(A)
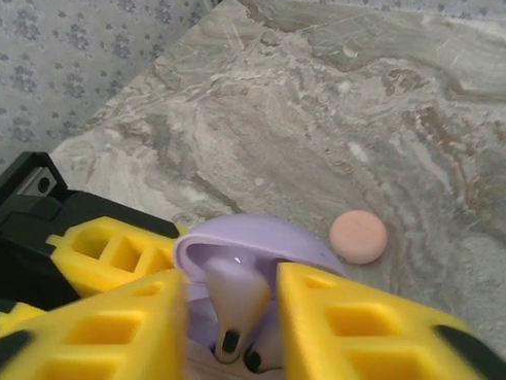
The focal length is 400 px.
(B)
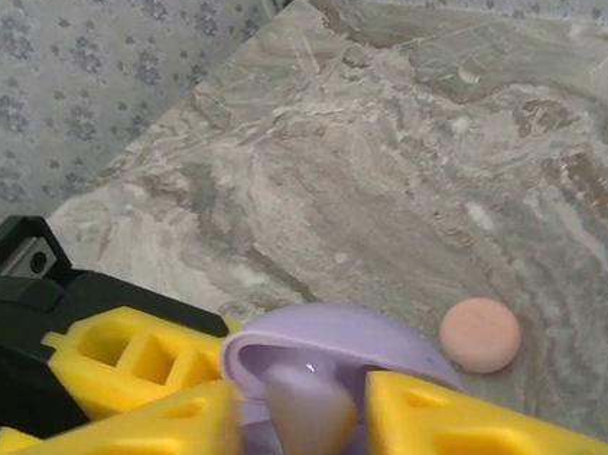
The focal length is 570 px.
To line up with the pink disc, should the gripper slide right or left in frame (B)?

right

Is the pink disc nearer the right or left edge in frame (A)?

right

